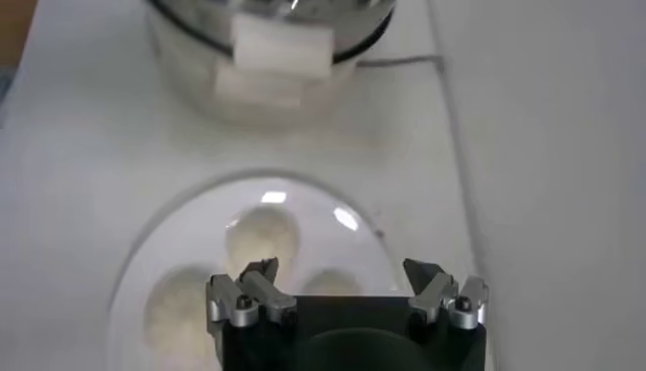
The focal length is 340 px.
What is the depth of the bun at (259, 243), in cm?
38.3
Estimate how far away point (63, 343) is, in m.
0.313
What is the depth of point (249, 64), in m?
0.298
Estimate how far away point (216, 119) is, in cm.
41.2
